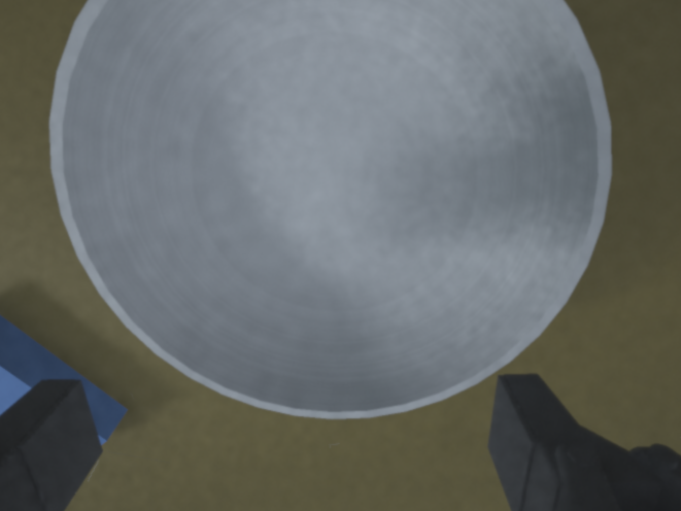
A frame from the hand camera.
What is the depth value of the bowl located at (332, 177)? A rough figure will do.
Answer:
Close to 13 cm.
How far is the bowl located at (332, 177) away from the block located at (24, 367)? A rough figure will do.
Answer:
Around 14 cm.
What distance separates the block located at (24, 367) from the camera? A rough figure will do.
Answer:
Approximately 16 cm.
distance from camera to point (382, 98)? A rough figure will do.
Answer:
Looks like 12 cm.
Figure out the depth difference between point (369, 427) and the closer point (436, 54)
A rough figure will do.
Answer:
Around 7 cm, I think.
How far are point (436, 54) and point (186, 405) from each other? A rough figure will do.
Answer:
roughly 16 cm
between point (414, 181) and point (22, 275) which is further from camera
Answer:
Point (22, 275) lies farther out.
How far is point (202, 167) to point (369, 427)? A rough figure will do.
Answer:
Looks like 12 cm.
